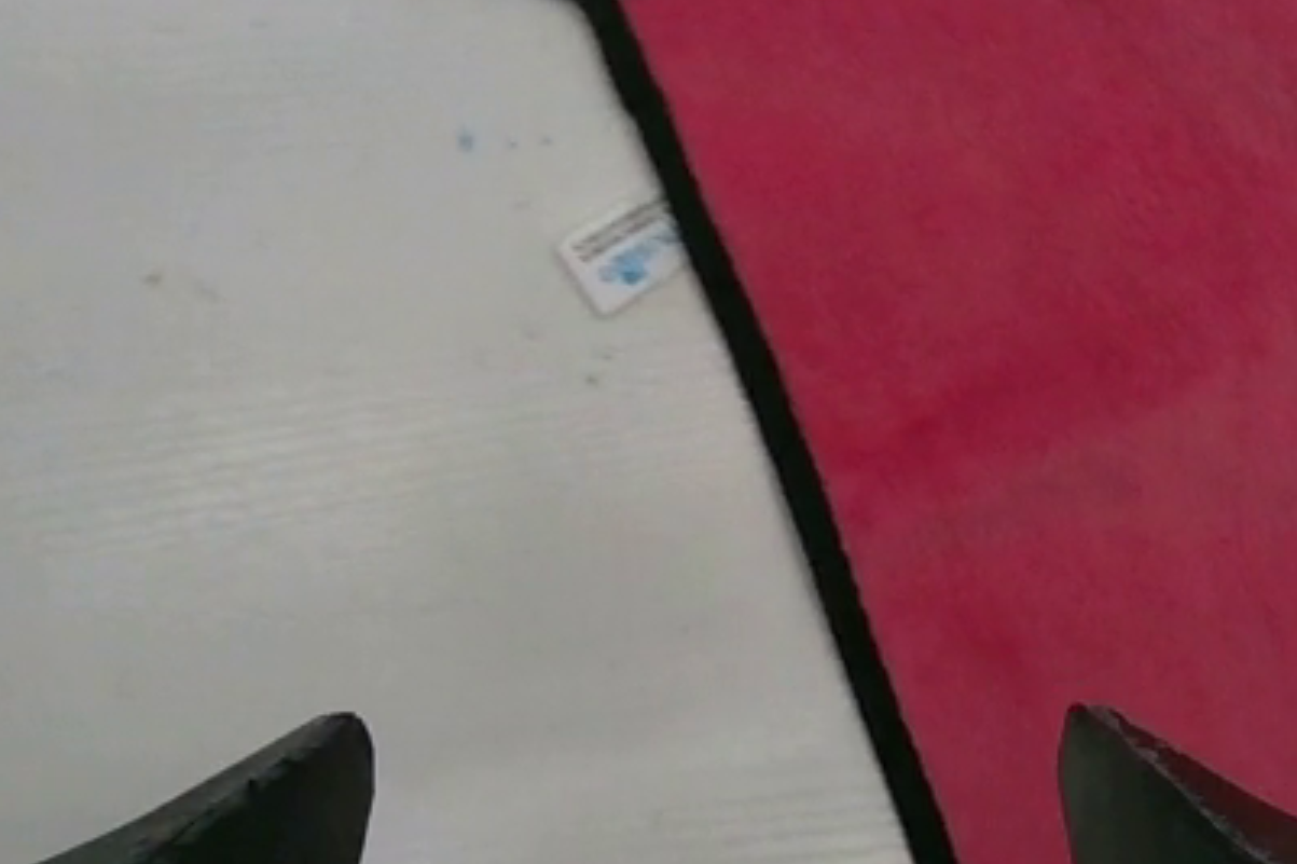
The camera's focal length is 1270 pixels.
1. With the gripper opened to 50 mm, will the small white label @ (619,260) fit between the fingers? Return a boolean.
True
